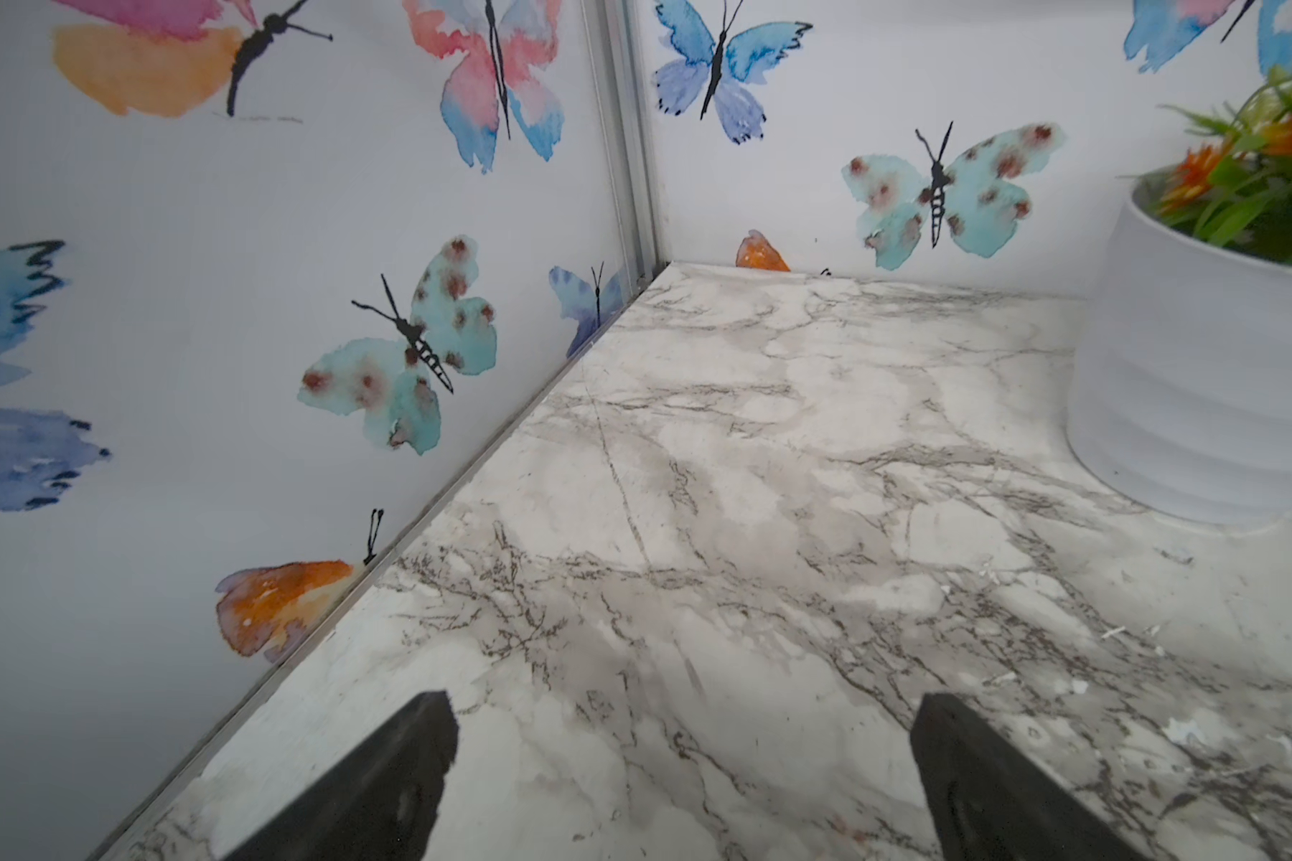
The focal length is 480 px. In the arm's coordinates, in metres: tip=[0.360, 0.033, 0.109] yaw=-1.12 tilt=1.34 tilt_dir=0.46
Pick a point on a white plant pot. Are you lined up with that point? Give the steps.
White plant pot: at (1214, 399)
Spot straight below the gripper: (700, 848)
Gap right in the image ~ 0.204 m
Gap up in the image ~ 0.109 m
Image right, in the arm's axes = (cos(yaw), sin(yaw)) = (cos(-1.12), sin(-1.12)) = (0.436, -0.900)
Image up, in the arm's axes = (-sin(yaw), cos(yaw)) = (0.900, 0.436)
Move = gap right * image right + gap up * image up = 0.204 * (0.436, -0.900) + 0.109 * (0.900, 0.436) = (0.187, -0.136) m
Goal = tip + move = (0.360, 0.033) + (0.187, -0.136) = (0.547, -0.103) m
Distance to move = sqrt(0.187**2 + (-0.136)**2) = 0.231 m
Lined up (within 0.02 m)? 0.231 >= 0.02, so no
